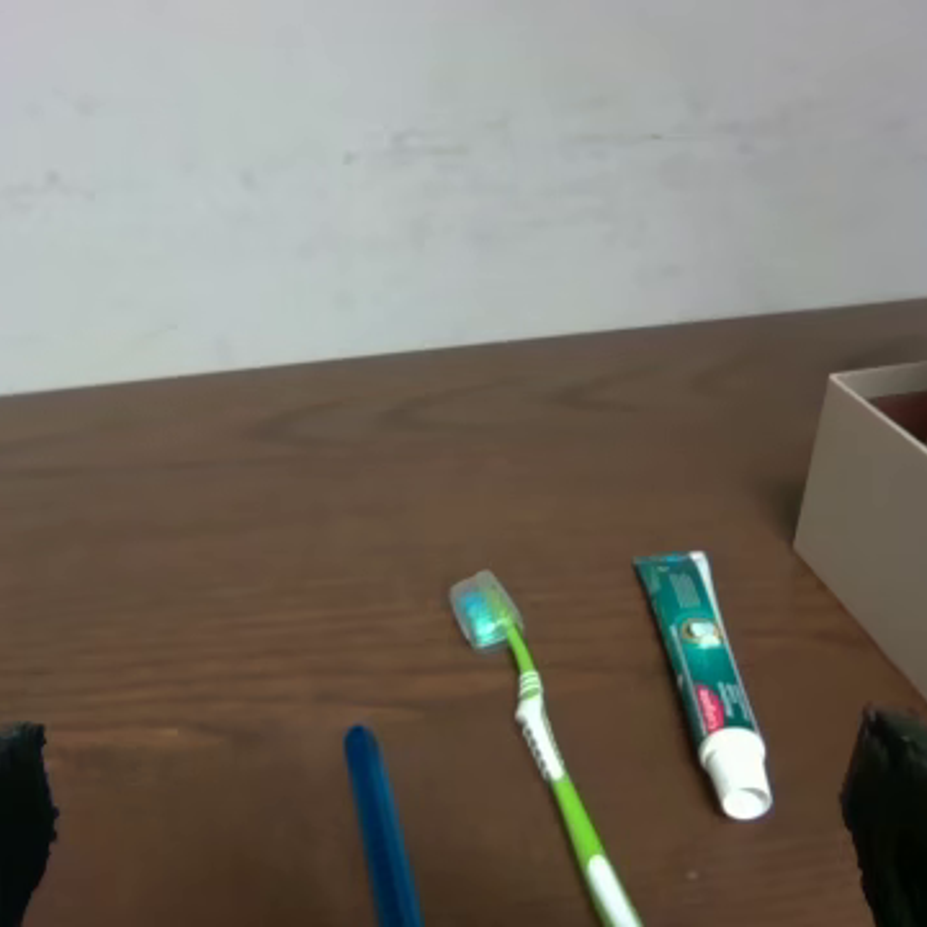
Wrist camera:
What is the Euclidean distance from the gripper fingertips to the green toothbrush? A rough figure will do. Write numbers in words.
Answer: Twenty-seven centimetres.
How far are the tips of the gripper jaws from the small toothpaste tube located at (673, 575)? A rough figure will do. Write numbers in words.
Answer: Twenty-nine centimetres.
